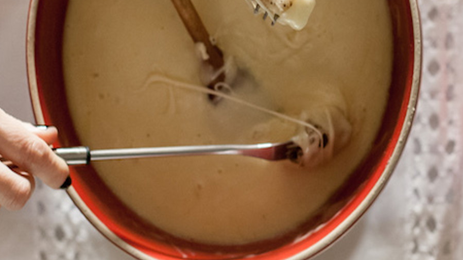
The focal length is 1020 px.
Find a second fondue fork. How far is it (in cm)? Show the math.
Pixel: (181, 151)
Endpoints: (55, 153), (301, 149)
Size in pixels = √((301 - 55)² + (153 - 149)²) = 246 px
Real size ≈ 14.4 cm
Depth = focal length × real size / size in pixels = 1020 × 14.4 / 246 = 59.7 cm
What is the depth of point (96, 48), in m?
0.668
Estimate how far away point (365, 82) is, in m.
0.658
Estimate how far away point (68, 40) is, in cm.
66.7
